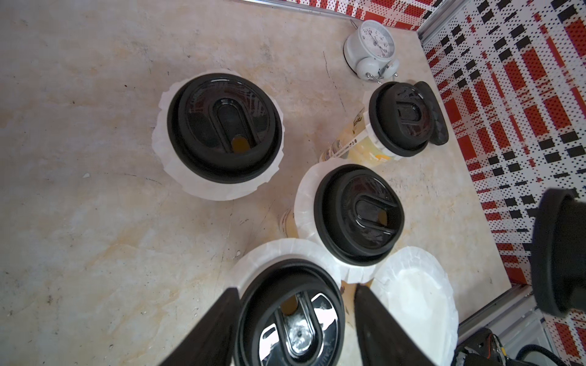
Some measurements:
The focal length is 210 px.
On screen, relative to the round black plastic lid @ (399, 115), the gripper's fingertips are lower.
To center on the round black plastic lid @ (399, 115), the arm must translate right.
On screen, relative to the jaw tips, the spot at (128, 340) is lower.
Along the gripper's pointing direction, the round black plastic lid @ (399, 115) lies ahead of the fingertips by 17.9 cm.
